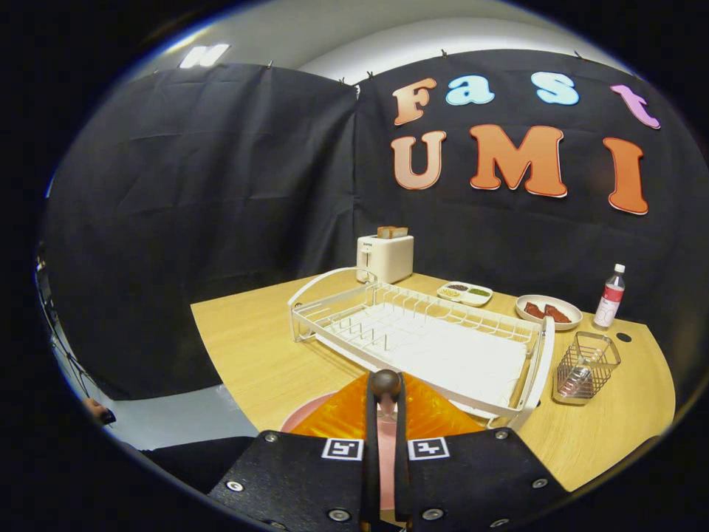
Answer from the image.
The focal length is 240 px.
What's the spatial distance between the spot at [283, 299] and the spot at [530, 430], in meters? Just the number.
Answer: 0.627
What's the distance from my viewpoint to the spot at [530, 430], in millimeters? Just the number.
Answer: 159
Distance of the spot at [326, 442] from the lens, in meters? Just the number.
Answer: 0.063
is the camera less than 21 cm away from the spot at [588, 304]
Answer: no
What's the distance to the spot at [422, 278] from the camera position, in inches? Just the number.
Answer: 30.8
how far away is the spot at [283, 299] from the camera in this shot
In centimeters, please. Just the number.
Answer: 63.0
